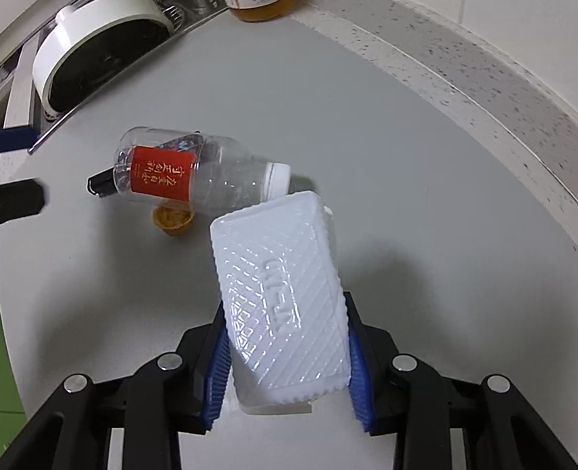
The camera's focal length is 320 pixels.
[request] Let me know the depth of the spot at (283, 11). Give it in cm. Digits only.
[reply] 34.3
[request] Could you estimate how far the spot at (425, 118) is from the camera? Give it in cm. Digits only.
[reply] 25.1
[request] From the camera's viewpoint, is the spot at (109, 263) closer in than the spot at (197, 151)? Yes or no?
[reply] No.
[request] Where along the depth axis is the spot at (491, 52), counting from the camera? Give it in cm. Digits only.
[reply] 19.3
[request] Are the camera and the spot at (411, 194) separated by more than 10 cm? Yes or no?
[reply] Yes.
